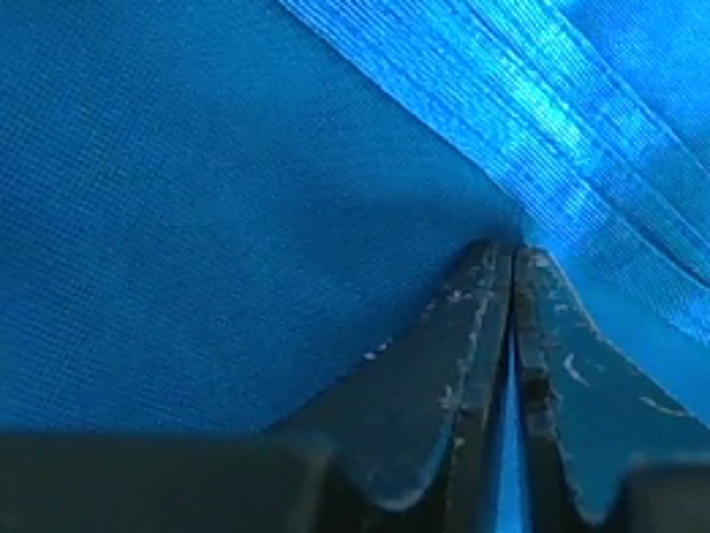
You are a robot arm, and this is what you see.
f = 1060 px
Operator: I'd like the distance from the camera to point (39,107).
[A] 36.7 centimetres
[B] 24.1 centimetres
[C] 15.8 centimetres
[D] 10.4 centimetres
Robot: [D]
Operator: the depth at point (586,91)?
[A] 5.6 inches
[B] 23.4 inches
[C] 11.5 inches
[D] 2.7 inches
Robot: [A]
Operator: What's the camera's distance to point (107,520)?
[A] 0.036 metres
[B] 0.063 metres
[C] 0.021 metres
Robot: [A]
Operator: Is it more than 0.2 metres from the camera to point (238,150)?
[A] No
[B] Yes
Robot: [A]
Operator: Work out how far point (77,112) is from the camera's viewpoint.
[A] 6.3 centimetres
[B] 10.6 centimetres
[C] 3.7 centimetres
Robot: [B]
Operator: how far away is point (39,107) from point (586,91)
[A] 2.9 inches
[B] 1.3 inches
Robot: [A]
